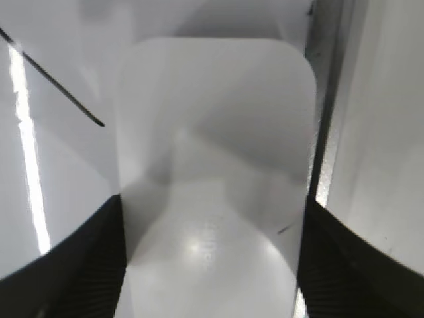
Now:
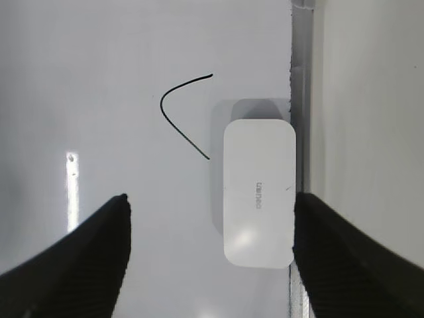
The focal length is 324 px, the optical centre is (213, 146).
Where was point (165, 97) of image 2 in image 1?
out of view
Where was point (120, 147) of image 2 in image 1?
out of view
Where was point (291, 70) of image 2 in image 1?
out of view
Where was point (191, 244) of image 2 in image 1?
hidden
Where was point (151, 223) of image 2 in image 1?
[10, 233]
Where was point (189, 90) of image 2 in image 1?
out of view
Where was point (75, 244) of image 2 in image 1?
on the gripper
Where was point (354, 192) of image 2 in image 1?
[410, 190]
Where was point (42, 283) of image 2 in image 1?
on the gripper
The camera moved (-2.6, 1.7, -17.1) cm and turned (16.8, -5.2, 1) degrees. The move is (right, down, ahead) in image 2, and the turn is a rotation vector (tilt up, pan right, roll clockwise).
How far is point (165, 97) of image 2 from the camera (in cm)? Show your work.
In image 1: out of view, so can't triangulate
Estimated depth ≈ 31.3 cm
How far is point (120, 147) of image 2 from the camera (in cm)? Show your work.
In image 1: out of view, so can't triangulate
Estimated depth ≈ 32.6 cm
